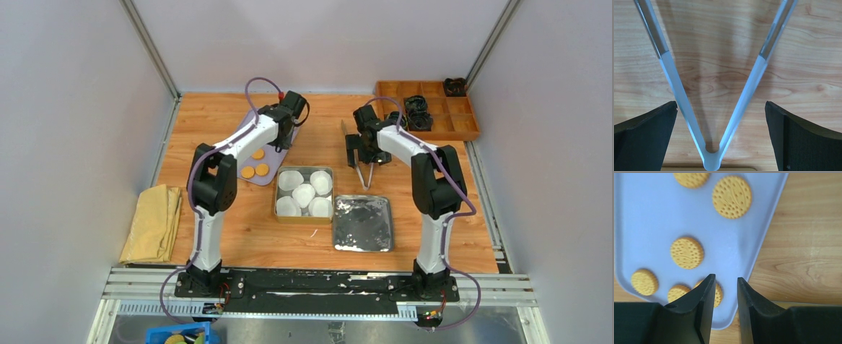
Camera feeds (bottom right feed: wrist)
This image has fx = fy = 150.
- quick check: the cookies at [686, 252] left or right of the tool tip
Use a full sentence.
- Compared with the jaws, the cookies at [686, 252] is off to the left.
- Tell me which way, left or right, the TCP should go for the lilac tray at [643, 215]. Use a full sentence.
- For alignment with the lilac tray at [643, 215], the direction of travel is left.
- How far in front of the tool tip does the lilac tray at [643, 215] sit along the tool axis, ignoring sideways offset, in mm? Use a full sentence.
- The fingertips would come level with the lilac tray at [643, 215] after a forward move of 113mm.
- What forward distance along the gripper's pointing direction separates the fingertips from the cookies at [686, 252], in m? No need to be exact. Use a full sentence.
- Along the tool axis, the cookies at [686, 252] sits beyond the tool tip by 0.07m.
